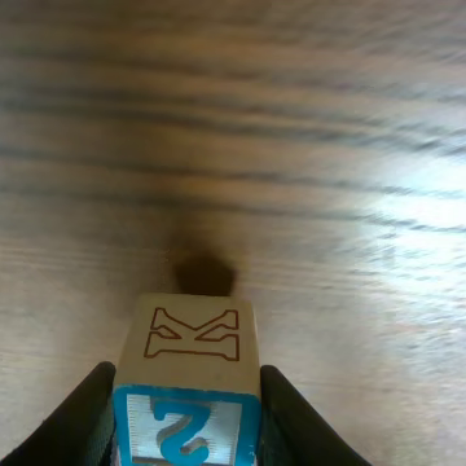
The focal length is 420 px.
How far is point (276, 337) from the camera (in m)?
0.124
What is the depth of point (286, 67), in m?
0.074
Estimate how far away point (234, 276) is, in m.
0.109
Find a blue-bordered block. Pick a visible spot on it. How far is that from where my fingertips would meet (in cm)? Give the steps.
Where the fingertips would meet: pixel (184, 386), depth ~ 9.5 cm
Blue-bordered block: pixel (187, 381), depth ~ 8.4 cm
Forward = object depth - fingertip depth = 8.4 - 9.5 = -1.1 cm
Right of the fingertips ~ 0.1 cm
Down from the fingertips ~ -0.5 cm
Total distance = sqrt(forward**2 + right**2 + down**2) = sqrt((-1.1)**2 + 0.1**2 + (-0.5)**2) = 1.2 cm
